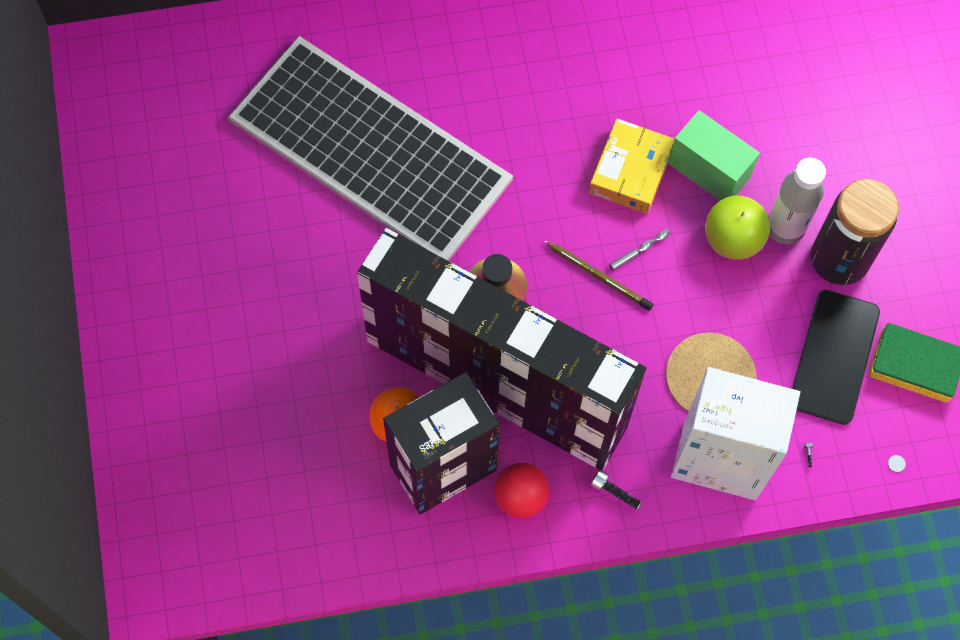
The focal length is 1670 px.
Q: What's the z-distance of the bottle at pixel (x=797, y=201) from the camera?
A: 1.74 m
Q: Pixel (x=717, y=191) and the keyboard at pixel (x=370, y=149): distance?
A: 0.39 m
Q: What's the distance to the block at pixel (x=713, y=157) from the camera position?
A: 1.80 m
Q: Let me know the depth of the bolt at pixel (x=610, y=487).
A: 1.72 m
Q: So how much further back is the keyboard at pixel (x=370, y=149) than pixel (x=725, y=403), then?
A: 0.27 m
Q: Work out how far pixel (x=658, y=211) is from the bottle at pixel (x=797, y=201).
A: 0.17 m
Q: The bolt at pixel (x=610, y=487) to pixel (x=504, y=615), how far?
A: 0.96 m
